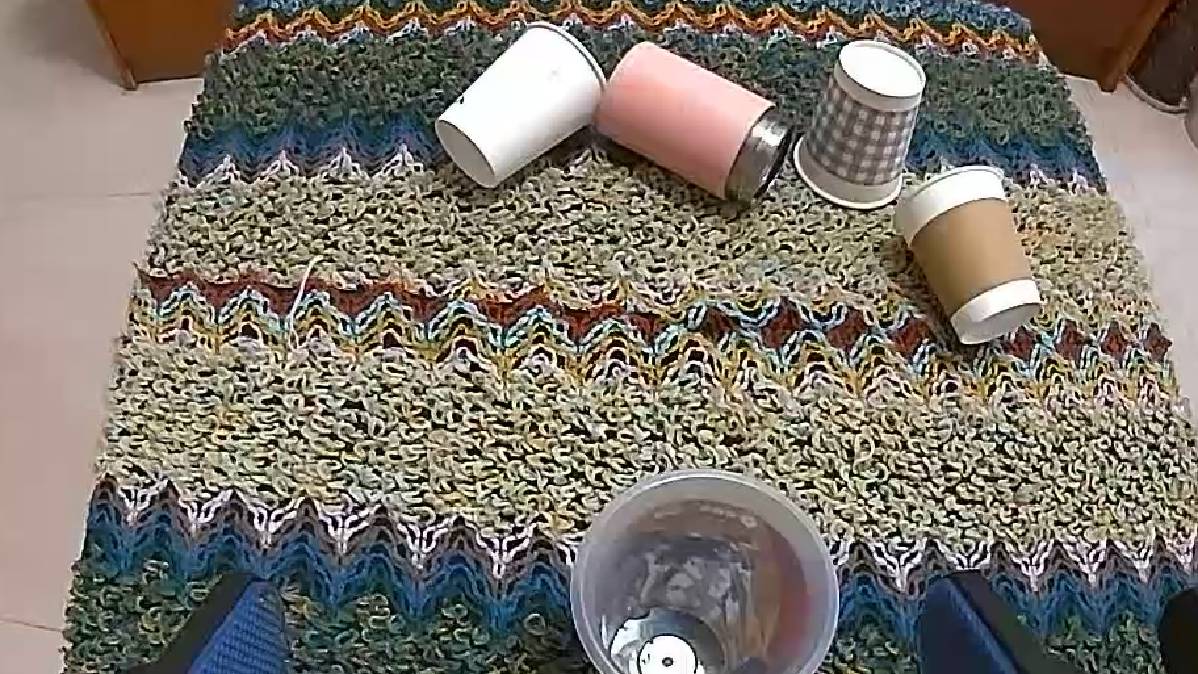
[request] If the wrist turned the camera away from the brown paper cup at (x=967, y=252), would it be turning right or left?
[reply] left
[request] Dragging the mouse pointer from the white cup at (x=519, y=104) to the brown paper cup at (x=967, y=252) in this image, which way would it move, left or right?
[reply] right
